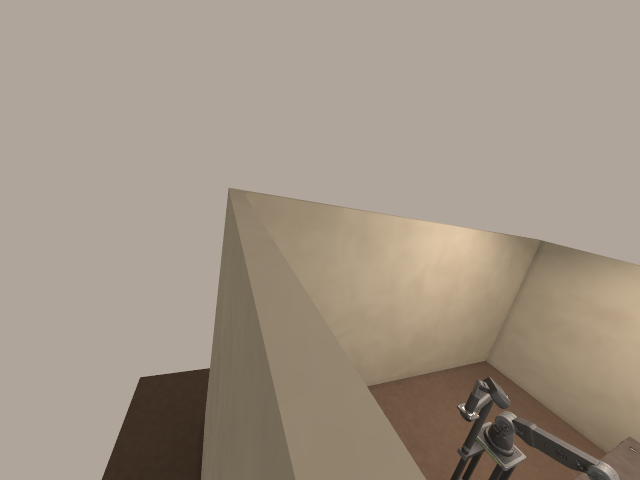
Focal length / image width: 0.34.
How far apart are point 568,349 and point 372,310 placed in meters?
2.496

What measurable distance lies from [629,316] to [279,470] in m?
3.848

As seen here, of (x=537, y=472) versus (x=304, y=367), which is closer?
(x=304, y=367)

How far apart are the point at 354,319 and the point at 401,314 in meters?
0.573

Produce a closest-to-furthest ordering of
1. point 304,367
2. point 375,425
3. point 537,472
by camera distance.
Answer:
point 375,425 < point 304,367 < point 537,472

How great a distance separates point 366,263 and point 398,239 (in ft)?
1.206

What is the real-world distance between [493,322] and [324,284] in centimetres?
278.5

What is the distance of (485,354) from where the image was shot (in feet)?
11.122

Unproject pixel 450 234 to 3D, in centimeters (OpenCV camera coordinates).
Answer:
(130.3, -5.5, 230.4)

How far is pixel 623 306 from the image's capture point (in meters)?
2.351

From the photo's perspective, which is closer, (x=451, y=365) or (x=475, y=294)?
(x=475, y=294)

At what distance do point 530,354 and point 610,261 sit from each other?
1411mm

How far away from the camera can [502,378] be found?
10.328 feet

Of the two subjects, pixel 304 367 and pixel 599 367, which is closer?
pixel 304 367

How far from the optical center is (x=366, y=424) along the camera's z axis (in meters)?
0.172

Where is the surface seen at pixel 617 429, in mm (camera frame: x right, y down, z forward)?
(2991, 1905, 2320)

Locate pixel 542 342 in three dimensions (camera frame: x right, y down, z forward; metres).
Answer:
(2.788, 1.285, 2.892)

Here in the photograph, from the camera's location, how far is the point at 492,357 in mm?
3378

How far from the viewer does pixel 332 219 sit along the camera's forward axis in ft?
5.761

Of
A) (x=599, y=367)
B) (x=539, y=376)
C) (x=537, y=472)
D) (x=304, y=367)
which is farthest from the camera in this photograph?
(x=539, y=376)

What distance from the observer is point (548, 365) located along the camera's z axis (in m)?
2.824

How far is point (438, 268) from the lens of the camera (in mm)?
2396

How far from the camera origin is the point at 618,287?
2390mm
